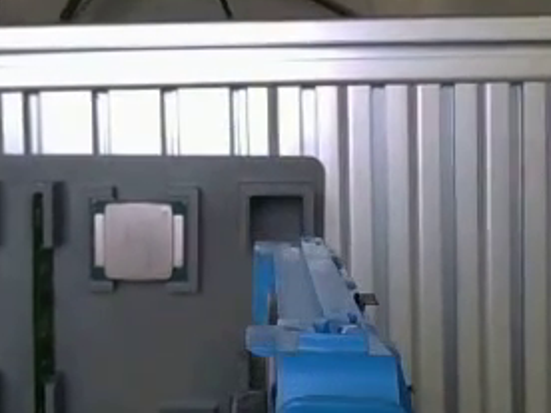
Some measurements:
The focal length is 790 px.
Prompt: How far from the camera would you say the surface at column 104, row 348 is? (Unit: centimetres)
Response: Approx. 44.1cm

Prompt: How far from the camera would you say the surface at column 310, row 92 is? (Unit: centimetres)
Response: Approx. 45.4cm

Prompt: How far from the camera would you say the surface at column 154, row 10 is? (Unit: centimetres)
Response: Approx. 118.4cm

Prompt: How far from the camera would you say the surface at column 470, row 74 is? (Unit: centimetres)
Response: Approx. 45.7cm

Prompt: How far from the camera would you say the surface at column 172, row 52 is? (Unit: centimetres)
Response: Approx. 44.6cm

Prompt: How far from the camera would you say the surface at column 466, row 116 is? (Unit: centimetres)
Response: Approx. 45.9cm

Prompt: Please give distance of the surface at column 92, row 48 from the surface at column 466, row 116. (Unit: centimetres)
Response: Approx. 21.7cm

